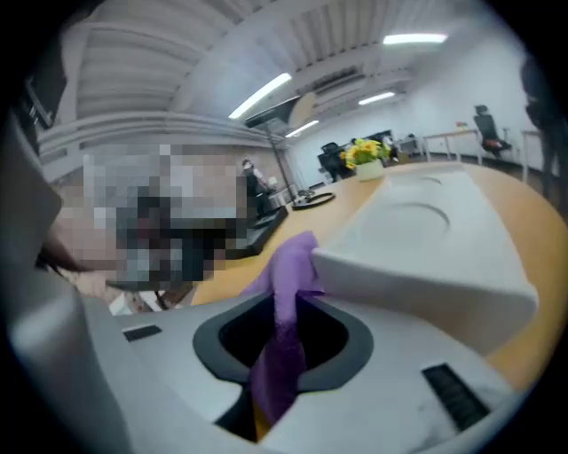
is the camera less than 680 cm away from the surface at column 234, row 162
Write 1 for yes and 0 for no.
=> 1
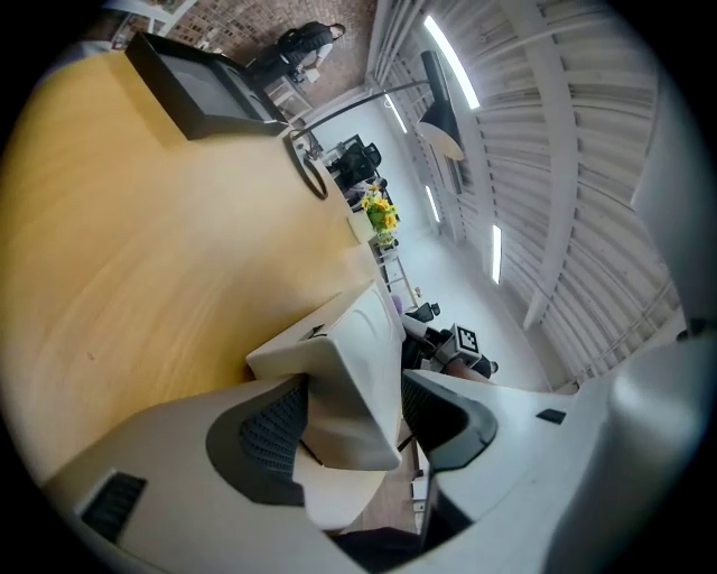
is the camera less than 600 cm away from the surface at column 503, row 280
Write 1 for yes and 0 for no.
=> 1
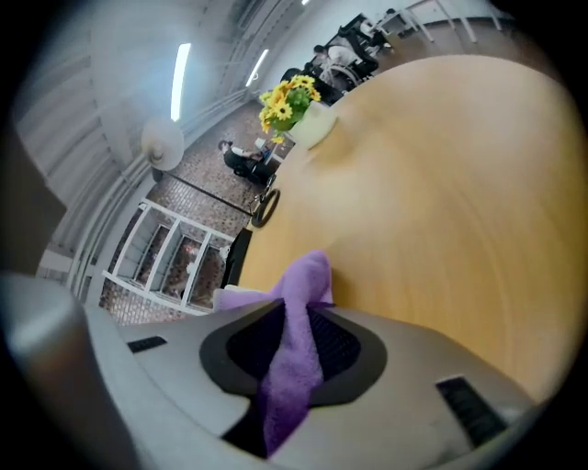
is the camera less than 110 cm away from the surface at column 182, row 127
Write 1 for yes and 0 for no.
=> 0
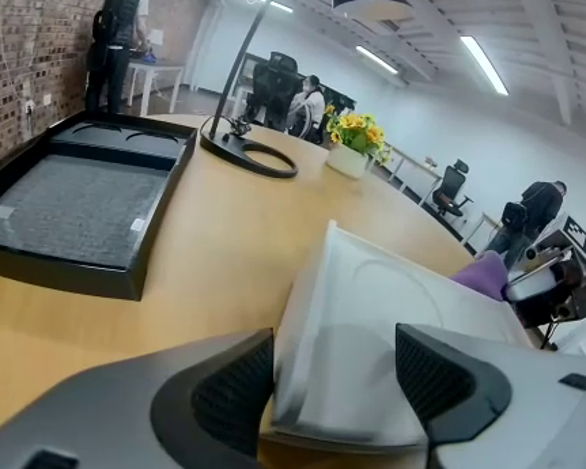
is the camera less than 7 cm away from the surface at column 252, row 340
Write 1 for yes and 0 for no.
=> 0
